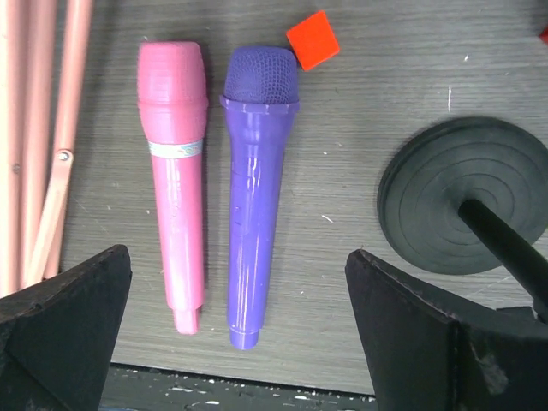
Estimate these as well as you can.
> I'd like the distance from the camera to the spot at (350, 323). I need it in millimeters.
I'd estimate 321 millimeters.
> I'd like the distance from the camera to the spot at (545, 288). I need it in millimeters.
I'd estimate 158 millimeters.
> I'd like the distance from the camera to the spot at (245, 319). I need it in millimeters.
I'd estimate 292 millimeters.
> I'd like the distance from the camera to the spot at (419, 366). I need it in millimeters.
I'd estimate 91 millimeters.
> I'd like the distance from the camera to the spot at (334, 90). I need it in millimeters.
I'd estimate 252 millimeters.
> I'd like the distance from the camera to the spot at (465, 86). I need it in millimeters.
I'd estimate 245 millimeters.
